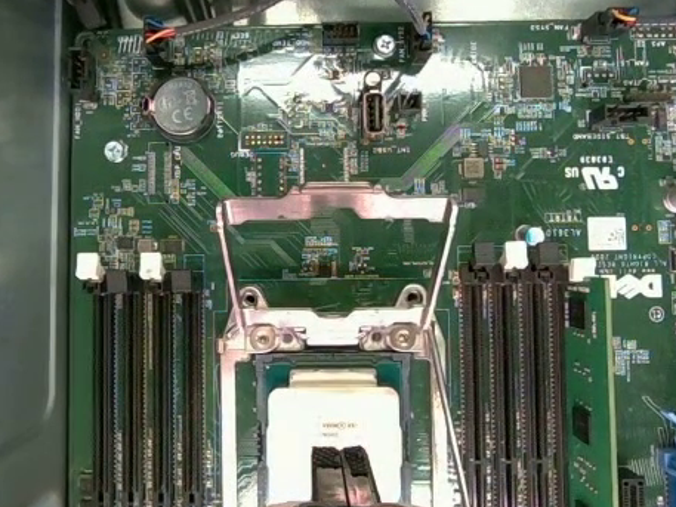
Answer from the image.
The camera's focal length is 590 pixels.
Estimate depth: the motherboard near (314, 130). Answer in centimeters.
20.2 cm
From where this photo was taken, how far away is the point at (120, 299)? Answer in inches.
7.7 in
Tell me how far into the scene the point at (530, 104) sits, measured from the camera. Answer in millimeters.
205 mm
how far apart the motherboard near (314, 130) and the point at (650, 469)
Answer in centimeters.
16.0 cm
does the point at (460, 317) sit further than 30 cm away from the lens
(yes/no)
no
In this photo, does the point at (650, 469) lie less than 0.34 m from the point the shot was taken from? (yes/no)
yes
